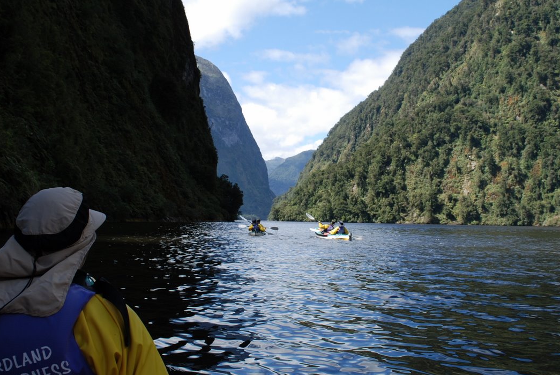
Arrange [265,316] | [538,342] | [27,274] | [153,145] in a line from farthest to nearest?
1. [153,145]
2. [265,316]
3. [538,342]
4. [27,274]

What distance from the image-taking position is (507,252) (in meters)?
30.8

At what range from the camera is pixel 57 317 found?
3.04 m

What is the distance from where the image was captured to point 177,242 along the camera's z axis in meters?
28.2

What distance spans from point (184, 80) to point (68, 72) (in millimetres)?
30454

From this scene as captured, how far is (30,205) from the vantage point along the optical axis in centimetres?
306

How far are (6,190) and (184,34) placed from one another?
183ft

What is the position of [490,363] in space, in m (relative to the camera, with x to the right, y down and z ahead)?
(3.11, 2.59, 8.02)

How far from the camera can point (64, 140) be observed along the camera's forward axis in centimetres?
3738

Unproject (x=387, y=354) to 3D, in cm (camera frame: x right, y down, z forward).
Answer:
(165, 256, 837)

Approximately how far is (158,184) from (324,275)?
38.7 m

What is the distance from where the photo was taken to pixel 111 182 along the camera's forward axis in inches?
1796

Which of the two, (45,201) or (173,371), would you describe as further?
(173,371)

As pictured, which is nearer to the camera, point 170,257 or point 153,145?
point 170,257

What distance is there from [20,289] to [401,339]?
753cm

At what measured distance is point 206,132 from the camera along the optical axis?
76.7m

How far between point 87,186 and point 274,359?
113ft

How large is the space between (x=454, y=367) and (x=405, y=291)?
7236 millimetres

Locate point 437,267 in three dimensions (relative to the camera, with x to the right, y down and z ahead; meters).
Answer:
(6.29, 3.21, 21.62)

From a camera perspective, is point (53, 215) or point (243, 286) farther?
point (243, 286)

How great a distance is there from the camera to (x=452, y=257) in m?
26.9

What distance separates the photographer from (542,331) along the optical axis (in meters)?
10.1

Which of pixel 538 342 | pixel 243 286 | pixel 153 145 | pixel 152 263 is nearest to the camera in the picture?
pixel 538 342
